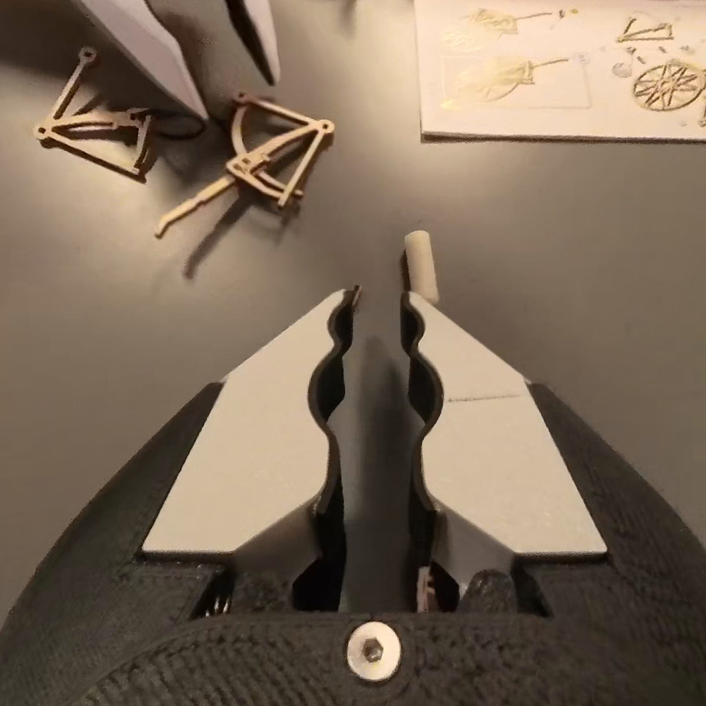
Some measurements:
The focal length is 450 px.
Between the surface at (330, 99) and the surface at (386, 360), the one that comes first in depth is the surface at (386, 360).
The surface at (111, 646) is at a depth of 5.7 centimeters.
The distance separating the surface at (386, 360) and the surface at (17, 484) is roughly 12.4 centimeters.
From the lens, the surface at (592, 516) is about 6.8 centimeters away.
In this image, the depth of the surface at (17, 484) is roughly 15.2 centimeters.
